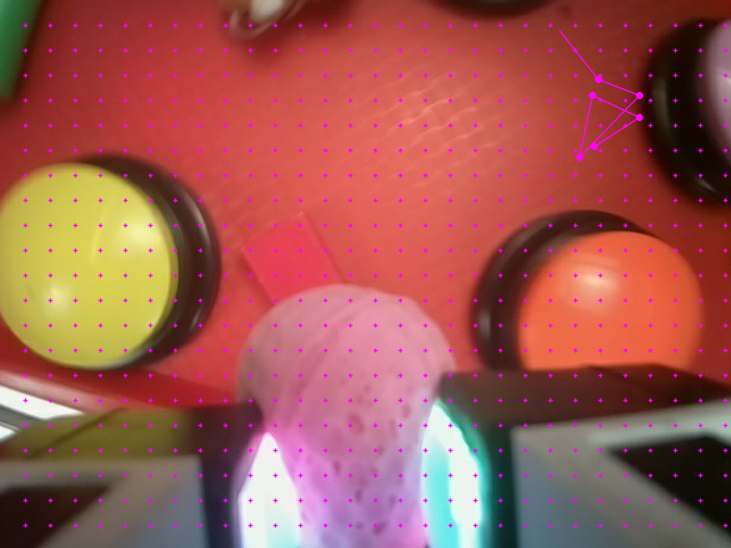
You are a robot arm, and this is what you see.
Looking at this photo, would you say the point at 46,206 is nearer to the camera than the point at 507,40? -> yes
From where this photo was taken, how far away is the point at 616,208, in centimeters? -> roughly 17.8 cm
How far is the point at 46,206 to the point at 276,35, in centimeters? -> roughly 10.8 cm
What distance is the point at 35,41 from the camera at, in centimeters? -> roughly 15.5 cm
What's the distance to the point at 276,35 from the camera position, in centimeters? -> roughly 16.4 cm
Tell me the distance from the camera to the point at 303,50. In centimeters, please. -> roughly 16.5 cm
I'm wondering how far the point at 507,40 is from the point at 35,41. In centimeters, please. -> roughly 19.9 cm
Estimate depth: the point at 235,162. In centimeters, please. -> roughly 16.6 cm
